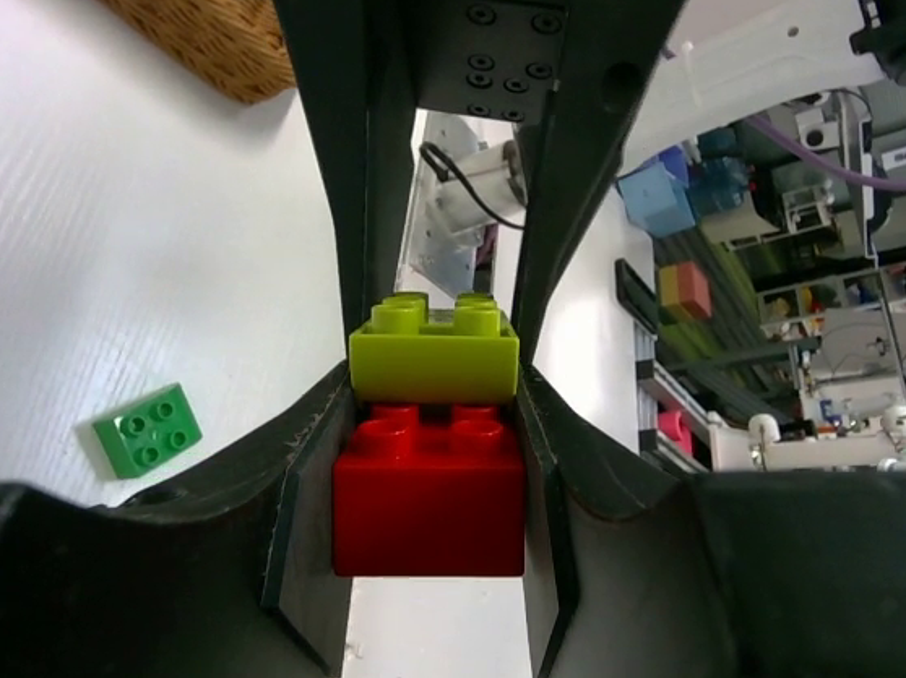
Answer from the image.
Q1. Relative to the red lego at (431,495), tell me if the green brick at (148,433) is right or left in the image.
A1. left

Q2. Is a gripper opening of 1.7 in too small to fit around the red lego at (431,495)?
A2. nope

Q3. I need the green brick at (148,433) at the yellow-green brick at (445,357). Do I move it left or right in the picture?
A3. right

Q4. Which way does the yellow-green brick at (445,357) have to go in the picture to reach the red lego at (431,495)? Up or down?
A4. down

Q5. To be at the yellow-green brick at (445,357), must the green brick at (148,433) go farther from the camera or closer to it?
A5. closer

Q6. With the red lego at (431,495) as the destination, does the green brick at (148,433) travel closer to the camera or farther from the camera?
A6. closer

